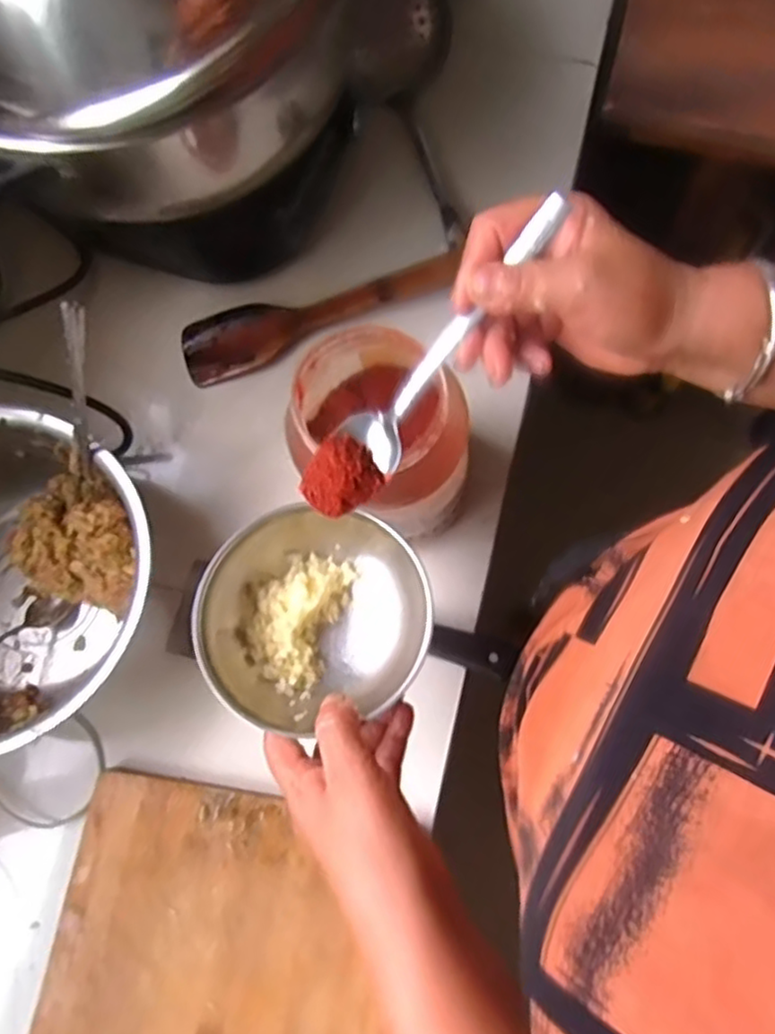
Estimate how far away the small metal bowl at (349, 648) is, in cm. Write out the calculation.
Endpoints: (191, 620), (433, 620)
Physical size ≈ 14.8 cm
Size in pixels = 433 − 191 = 242 px
Focal length ≈ 690 px
Distance from the camera = focal length × physical size / size in pixels = 690 × 14.8 / 242 = 42.2 cm
